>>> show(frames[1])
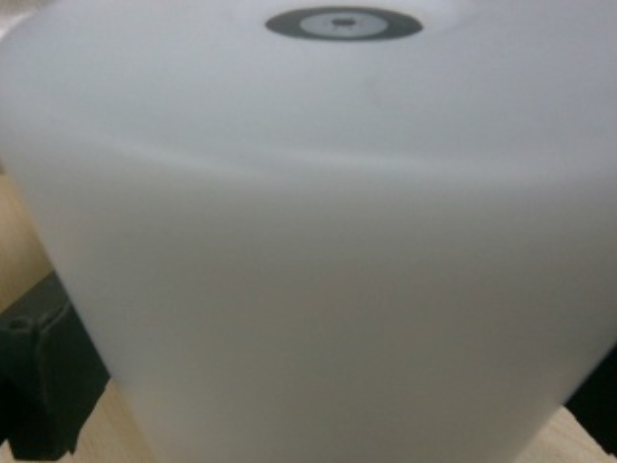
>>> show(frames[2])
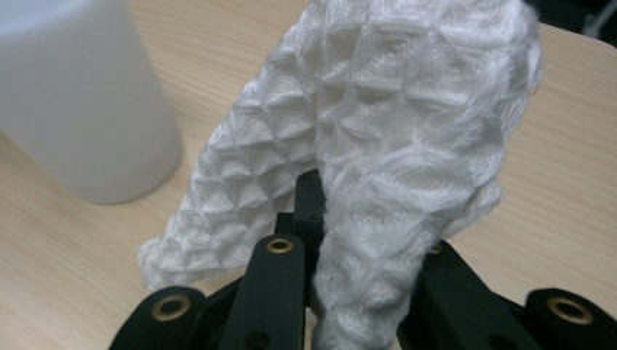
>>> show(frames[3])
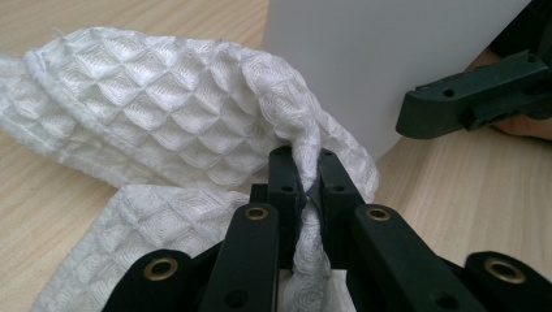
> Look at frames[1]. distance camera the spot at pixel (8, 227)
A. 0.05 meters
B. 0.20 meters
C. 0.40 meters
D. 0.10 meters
B.
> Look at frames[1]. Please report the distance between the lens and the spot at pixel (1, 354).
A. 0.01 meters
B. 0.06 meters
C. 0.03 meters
B.
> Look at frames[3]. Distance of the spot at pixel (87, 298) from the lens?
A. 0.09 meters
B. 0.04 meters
A.
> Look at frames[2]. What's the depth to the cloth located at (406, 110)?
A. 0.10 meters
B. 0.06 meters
B.
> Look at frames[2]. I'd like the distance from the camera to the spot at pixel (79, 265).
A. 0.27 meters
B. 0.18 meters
B.
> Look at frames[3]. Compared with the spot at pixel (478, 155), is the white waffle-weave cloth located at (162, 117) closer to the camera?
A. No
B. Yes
B.
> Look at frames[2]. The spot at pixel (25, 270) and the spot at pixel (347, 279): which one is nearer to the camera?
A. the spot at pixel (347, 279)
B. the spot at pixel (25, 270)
A.
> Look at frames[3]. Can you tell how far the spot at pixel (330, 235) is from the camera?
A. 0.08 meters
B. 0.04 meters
A.
